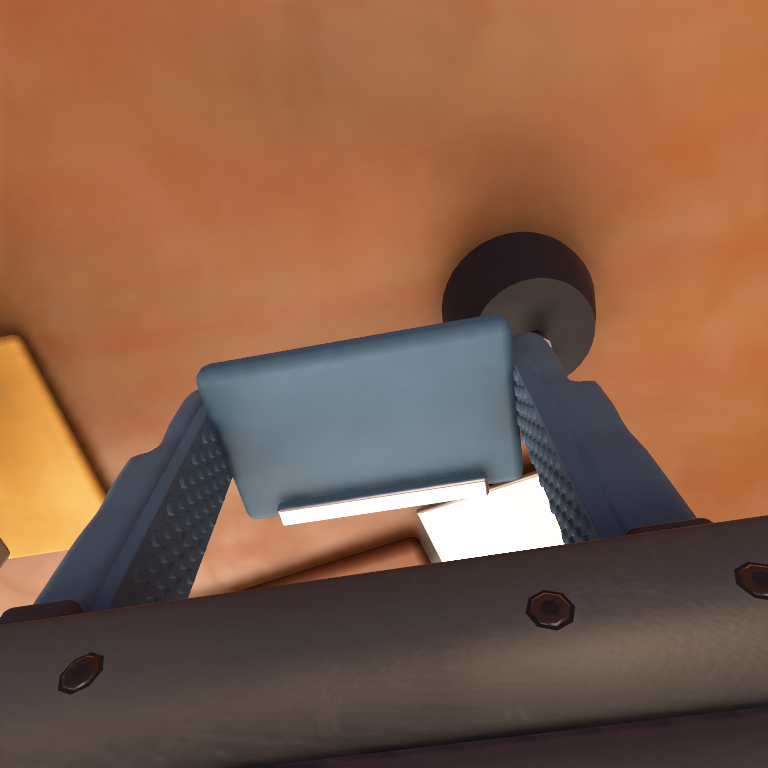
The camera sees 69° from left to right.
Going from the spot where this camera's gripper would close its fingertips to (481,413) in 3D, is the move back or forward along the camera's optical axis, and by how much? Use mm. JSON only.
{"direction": "back", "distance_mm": 18}

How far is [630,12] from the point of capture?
159mm

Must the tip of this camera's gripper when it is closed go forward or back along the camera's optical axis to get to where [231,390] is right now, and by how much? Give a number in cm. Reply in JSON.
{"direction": "back", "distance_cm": 2.1}

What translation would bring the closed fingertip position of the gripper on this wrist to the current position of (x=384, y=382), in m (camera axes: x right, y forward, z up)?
(0.005, -0.022, 0.003)

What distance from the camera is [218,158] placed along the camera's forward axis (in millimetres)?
176

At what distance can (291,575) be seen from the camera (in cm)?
25.8

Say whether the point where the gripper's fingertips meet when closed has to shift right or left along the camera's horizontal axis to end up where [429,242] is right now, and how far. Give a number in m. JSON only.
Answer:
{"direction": "right", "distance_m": 0.020}

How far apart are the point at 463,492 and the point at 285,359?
0.06 m

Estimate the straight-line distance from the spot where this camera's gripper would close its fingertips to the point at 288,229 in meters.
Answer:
0.07

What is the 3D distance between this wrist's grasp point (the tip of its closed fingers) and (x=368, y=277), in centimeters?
5.8

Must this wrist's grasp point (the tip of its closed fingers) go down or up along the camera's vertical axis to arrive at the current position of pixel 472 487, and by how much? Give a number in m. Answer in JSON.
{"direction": "down", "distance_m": 0.024}

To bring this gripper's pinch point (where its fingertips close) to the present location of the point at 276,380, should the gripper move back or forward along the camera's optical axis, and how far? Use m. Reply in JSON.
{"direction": "back", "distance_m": 0.022}

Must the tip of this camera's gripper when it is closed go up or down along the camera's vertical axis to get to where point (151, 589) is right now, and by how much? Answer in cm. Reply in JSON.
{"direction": "down", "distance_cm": 3.4}

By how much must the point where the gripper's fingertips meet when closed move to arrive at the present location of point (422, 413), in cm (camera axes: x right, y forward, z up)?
(1.4, -1.8, -0.5)

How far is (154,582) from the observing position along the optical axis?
0.10 metres

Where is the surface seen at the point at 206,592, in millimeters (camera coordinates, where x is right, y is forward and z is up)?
(-85, 267, -100)

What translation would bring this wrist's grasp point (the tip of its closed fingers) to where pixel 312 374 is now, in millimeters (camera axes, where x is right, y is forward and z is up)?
(-12, -23, 5)

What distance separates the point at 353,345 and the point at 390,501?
4.3cm

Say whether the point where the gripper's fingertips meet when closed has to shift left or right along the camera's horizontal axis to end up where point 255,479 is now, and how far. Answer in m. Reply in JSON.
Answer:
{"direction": "left", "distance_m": 0.028}

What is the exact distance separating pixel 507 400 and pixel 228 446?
0.07 meters
